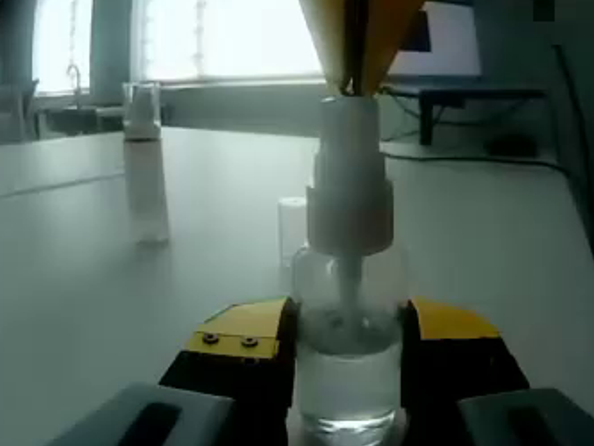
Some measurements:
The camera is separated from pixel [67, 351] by 15.2cm.
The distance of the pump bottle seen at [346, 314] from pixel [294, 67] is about 154.2cm.
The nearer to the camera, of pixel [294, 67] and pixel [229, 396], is pixel [229, 396].
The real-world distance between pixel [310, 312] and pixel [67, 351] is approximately 13.0cm.
